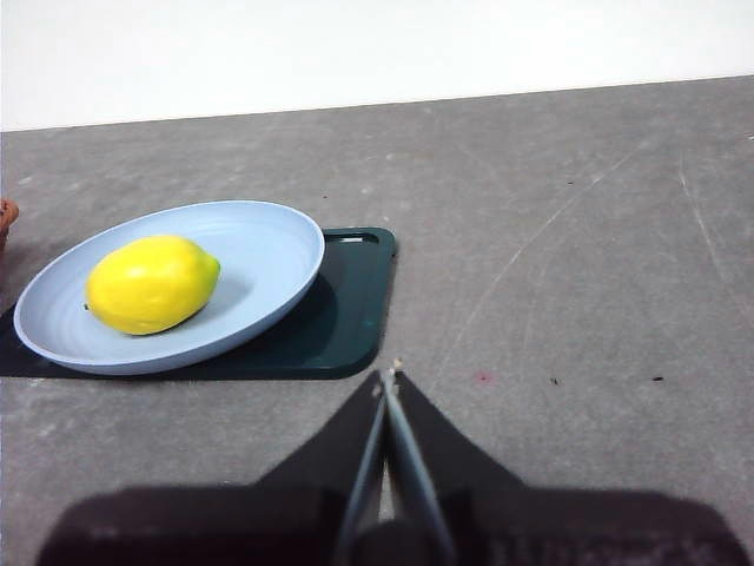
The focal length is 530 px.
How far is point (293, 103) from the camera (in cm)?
73.6
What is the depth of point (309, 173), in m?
0.55
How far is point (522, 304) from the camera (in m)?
0.34
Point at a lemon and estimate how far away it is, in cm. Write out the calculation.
Location: (151, 284)
Opposite edges: (131, 242), (174, 327)
Size in pixels = sqrt((174 - 131)^2 + (327 - 242)^2) = 95 px
Actual size ≈ 5.8 cm
Distance = focal length * actual size / size in pixels = 530 * 5.8 / 95 = 32.4 cm
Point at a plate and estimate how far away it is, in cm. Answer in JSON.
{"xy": [265, 252], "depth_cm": 39.7}
